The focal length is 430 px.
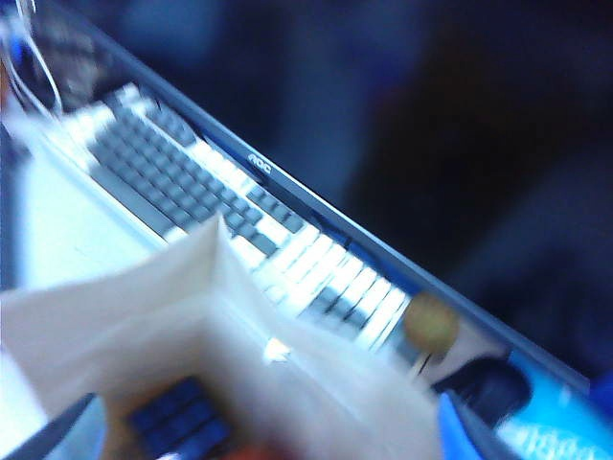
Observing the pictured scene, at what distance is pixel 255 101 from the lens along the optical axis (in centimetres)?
34.5

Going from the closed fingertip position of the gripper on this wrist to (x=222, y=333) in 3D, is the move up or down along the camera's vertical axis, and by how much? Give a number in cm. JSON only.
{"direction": "down", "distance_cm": 2.2}

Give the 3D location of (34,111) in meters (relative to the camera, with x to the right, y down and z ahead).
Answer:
(-0.341, -0.143, 0.536)

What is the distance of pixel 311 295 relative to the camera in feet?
1.529

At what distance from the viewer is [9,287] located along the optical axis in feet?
1.321

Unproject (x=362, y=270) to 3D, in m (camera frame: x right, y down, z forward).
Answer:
(0.058, 0.048, 0.496)

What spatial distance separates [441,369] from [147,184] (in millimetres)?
385

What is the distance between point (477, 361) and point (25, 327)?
41.9 cm

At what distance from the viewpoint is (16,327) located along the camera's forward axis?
152 mm

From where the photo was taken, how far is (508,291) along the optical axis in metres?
0.314

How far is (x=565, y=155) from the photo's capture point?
0.789ft

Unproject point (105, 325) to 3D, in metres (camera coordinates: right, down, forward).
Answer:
(-0.088, 0.041, 0.186)

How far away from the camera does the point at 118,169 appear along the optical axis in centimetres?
50.2

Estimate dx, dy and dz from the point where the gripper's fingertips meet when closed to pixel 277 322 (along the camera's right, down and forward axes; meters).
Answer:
(-0.007, 0.005, 0.102)

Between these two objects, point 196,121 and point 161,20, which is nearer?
point 161,20

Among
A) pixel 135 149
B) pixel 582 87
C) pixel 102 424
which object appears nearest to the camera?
pixel 102 424

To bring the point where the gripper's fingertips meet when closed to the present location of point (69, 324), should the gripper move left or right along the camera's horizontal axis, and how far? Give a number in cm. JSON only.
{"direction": "left", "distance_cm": 8.5}

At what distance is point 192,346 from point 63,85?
0.428 meters

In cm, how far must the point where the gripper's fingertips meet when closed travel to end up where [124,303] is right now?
11.3

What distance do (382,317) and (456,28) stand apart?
1.031 ft

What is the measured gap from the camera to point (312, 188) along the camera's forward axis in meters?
0.363

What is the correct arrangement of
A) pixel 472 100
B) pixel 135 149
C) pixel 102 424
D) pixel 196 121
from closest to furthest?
pixel 102 424
pixel 472 100
pixel 196 121
pixel 135 149

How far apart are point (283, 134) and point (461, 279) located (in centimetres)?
17.7

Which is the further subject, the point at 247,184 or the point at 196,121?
the point at 247,184

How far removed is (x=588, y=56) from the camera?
20.9 centimetres

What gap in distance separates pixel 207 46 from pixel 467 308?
28.8cm

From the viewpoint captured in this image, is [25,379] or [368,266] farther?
[368,266]
